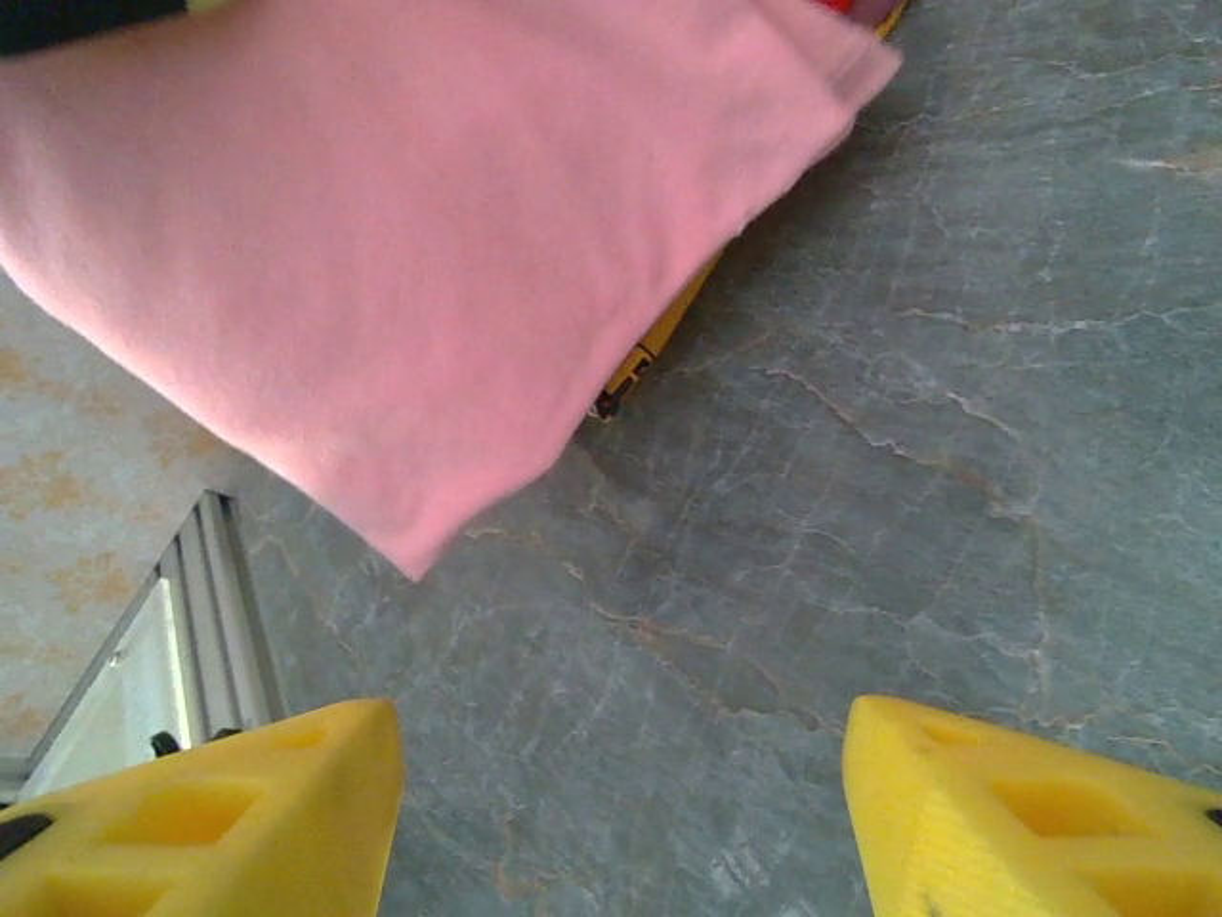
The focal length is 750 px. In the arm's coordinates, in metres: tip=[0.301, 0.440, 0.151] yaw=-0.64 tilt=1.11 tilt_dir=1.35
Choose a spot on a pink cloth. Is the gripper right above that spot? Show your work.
Pink cloth: pixel (375, 230)
Where the gripper would land: (955, 791)
Gap right in the picture ~ -0.074 m
Gap up in the picture ~ 0.126 m
Picture right, in the arm's axes = (cos(yaw), sin(yaw)) = (cos(-0.64), sin(-0.64)) = (0.802, -0.597)
Picture up, in the arm's axes = (-sin(yaw), cos(yaw)) = (0.597, 0.802)
Move = gap right * picture right + gap up * picture up = -0.074 * (0.802, -0.597) + 0.126 * (0.597, 0.802) = (0.016, 0.145) m
Target = tip + move = (0.301, 0.440) + (0.016, 0.145) = (0.317, 0.585) m
Distance to move = sqrt(0.016**2 + 0.145**2) = 0.146 m
Lined up (within 0.02 m)? 0.146 >= 0.02, so no
